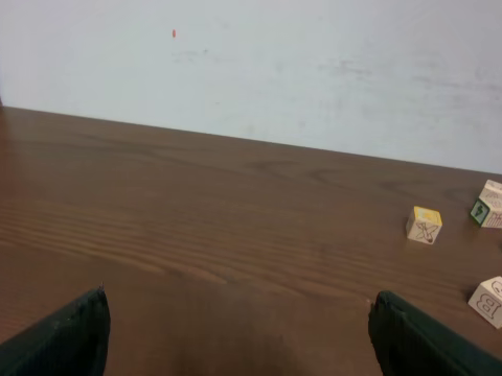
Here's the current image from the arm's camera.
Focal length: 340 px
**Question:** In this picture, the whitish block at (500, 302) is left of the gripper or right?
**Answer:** right

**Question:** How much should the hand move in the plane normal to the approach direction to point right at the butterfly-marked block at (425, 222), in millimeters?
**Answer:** right: 212, down: 135

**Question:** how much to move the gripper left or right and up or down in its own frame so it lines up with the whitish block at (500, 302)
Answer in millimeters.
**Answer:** right: 227, down: 147

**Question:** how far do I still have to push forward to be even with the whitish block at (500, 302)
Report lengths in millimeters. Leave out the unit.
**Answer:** 150

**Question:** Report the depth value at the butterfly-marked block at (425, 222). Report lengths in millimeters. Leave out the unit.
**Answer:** 389

